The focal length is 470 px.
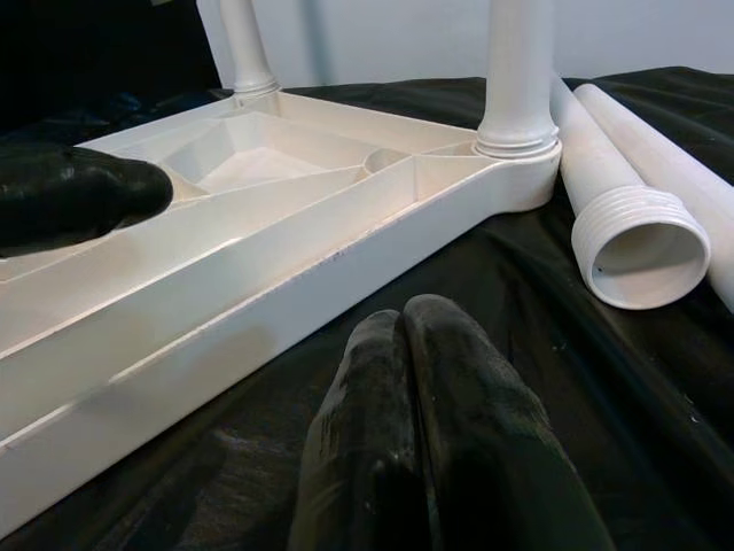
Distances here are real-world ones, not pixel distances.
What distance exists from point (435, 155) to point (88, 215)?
0.215m

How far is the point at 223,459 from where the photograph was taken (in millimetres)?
161

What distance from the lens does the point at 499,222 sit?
0.885 ft

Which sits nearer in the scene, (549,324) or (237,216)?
(549,324)

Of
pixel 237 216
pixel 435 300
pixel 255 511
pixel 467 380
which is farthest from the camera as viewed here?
pixel 237 216

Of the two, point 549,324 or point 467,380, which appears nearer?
point 467,380

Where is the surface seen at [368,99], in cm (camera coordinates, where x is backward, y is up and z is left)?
(-51.2, 18.4, -0.2)

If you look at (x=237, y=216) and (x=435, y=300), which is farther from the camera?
(x=237, y=216)

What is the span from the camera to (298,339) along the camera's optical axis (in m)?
0.207

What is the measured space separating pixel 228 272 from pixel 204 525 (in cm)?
10.4

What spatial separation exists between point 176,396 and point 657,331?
0.622ft

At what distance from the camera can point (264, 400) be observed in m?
0.182

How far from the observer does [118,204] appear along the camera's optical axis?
11.7 centimetres

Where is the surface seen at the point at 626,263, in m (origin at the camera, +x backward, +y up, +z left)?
(-0.197, 0.001, -0.110)

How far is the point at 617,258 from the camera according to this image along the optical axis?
0.199m

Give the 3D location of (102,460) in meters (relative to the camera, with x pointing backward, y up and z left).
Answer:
(-0.165, -0.070, 0.095)

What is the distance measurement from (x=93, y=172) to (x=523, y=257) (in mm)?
191

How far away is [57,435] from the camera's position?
0.508 feet

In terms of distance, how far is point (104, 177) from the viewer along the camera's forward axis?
0.113 m

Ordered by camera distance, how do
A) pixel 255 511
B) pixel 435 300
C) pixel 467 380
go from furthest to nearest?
pixel 255 511, pixel 435 300, pixel 467 380

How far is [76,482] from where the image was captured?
0.162m
